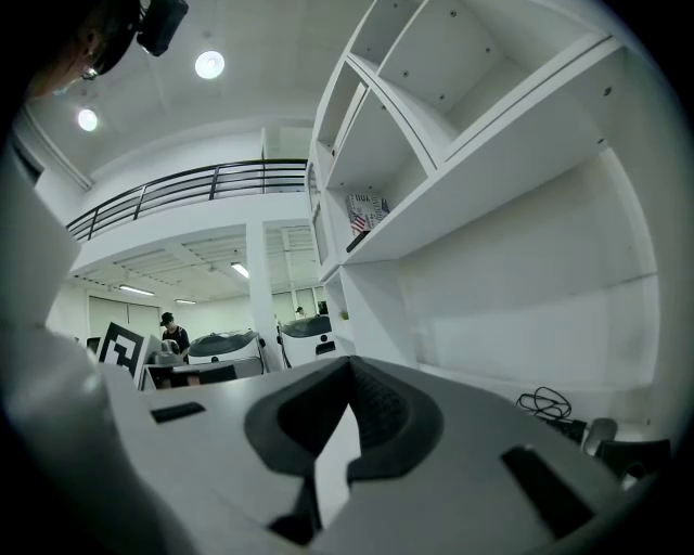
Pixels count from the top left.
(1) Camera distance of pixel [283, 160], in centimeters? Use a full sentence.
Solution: Pixel [283, 160] sits 249.2 cm from the camera.
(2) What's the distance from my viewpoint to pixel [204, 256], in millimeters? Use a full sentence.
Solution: Looking through the camera, pixel [204, 256] is about 2763 mm away.
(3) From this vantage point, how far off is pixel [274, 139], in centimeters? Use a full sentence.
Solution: The z-distance from the camera to pixel [274, 139] is 273.7 cm.
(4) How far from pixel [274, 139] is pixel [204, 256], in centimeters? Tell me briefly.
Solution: Straight-line distance, pixel [204, 256] to pixel [274, 139]: 292.8 cm.
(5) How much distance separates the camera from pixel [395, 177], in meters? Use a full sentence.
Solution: Looking through the camera, pixel [395, 177] is about 0.561 m away.
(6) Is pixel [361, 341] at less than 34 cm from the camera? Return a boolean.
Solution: False
